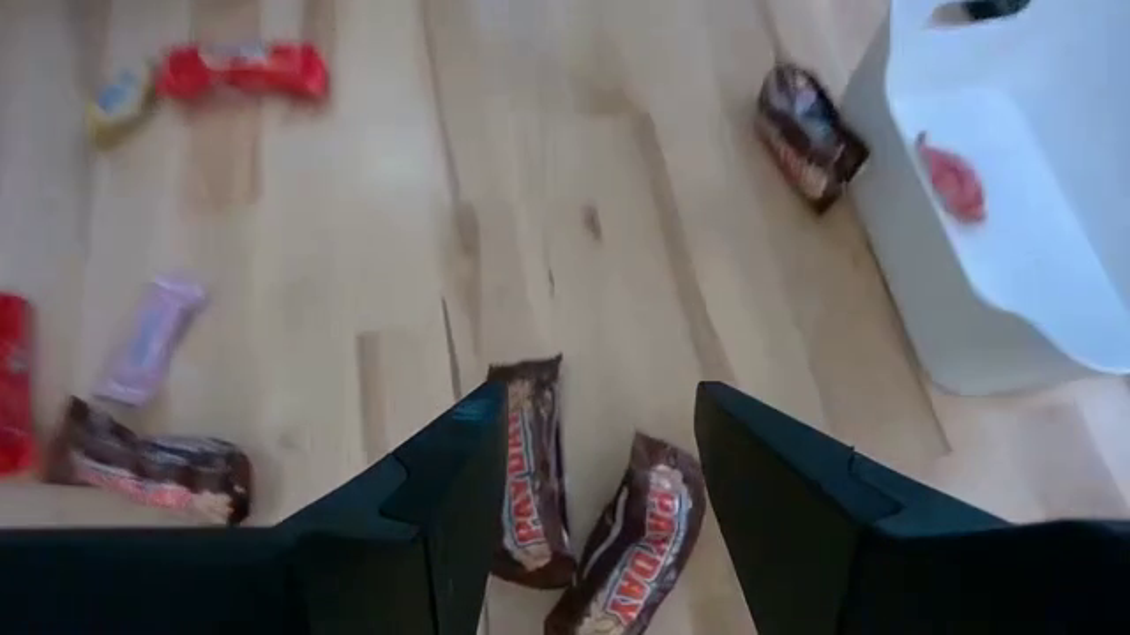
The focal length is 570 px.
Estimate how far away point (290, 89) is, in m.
0.317
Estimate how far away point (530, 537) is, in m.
0.231
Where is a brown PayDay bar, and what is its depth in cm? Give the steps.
Position in the image: (645, 535)
Edge pixels: (593, 532), (679, 574)
Size in pixels = √((679 - 593)² + (574 - 532)²) = 96 px
Physical size ≈ 3.9 cm
Distance from the camera = focal length × physical size / size in pixels = 570 × 3.9 / 96 = 23.2 cm
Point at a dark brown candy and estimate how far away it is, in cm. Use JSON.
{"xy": [818, 150], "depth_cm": 29.6}
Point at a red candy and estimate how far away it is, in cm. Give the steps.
Position in the image: (260, 67)
Edge pixels: (159, 71), (327, 71)
Size in pixels = 327 - 159 = 168 px
Physical size ≈ 8.8 cm
Distance from the camera = focal length × physical size / size in pixels = 570 × 8.8 / 168 = 29.9 cm
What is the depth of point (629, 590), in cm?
22.4
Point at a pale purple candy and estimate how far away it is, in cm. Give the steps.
Position in the image: (173, 297)
Edge pixels: (120, 401), (184, 279)
Size in pixels = √((184 - 120)² + (401 - 279)²) = 138 px
Physical size ≈ 6.3 cm
Distance from the camera = focal length × physical size / size in pixels = 570 × 6.3 / 138 = 26.0 cm
